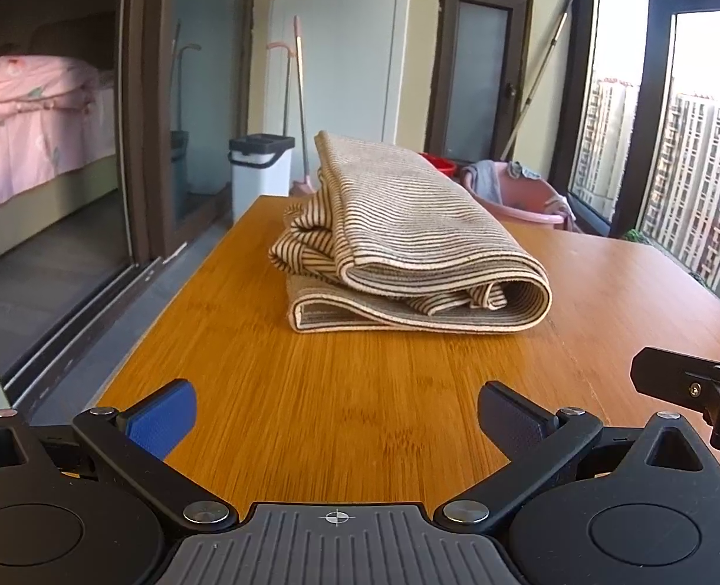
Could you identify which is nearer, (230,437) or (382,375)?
(230,437)

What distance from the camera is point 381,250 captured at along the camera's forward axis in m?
0.246

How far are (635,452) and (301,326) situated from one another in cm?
21.0

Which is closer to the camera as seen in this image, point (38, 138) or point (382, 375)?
point (382, 375)

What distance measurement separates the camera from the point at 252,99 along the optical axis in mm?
1864

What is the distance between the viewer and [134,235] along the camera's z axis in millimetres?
1205

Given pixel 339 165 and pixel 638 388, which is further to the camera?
pixel 339 165

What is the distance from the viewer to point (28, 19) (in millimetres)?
1475

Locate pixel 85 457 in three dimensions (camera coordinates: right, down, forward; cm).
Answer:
(-5.9, 3.7, 7.8)

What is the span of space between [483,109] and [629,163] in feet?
2.702

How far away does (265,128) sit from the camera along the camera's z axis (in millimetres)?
1920

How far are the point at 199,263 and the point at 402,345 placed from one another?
1.282m

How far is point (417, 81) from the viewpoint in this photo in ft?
6.062

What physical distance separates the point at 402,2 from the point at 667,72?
1169 mm

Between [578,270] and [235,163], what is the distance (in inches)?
53.17

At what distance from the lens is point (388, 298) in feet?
0.895

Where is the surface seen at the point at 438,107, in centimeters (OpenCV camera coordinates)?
(37.5, -85.8, 190.1)

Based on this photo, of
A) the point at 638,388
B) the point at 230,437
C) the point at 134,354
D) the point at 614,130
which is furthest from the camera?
the point at 614,130

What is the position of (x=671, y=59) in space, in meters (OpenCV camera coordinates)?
(1.054, -0.755, 1.031)

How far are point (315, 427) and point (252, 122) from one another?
1.977 m

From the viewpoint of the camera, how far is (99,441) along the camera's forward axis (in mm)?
75

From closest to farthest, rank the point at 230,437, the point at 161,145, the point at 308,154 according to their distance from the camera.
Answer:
the point at 230,437 < the point at 161,145 < the point at 308,154

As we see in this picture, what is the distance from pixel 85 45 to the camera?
4.536 feet
